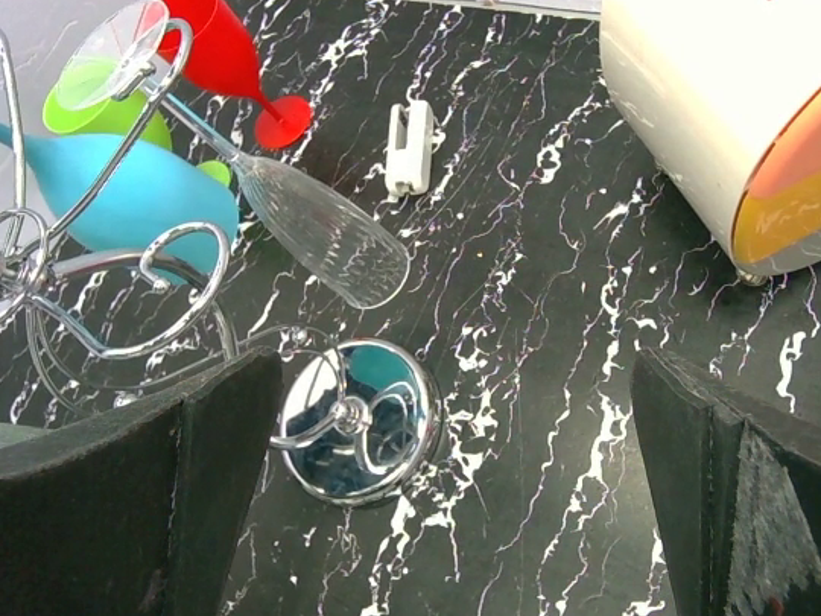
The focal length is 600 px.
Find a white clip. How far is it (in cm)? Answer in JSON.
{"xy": [408, 148], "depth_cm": 59.0}
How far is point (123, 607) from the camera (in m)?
0.081
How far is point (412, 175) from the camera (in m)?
0.576
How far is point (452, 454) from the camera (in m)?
0.487
